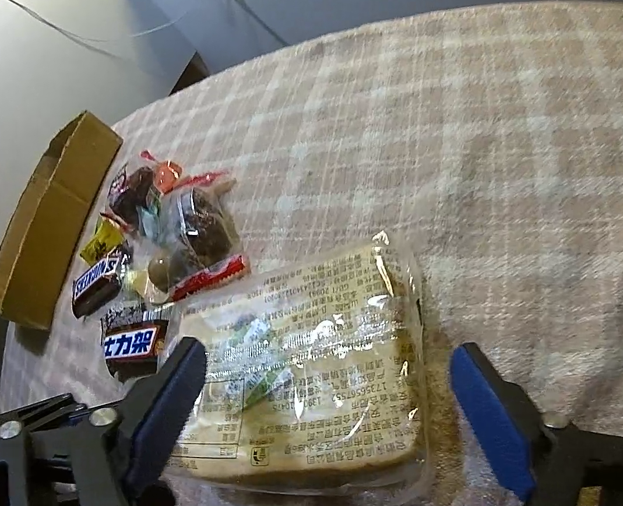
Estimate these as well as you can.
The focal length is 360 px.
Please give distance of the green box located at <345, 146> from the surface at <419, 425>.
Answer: There isn't a green box in this view.
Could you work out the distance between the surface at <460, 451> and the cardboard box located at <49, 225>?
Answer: 40.0cm.
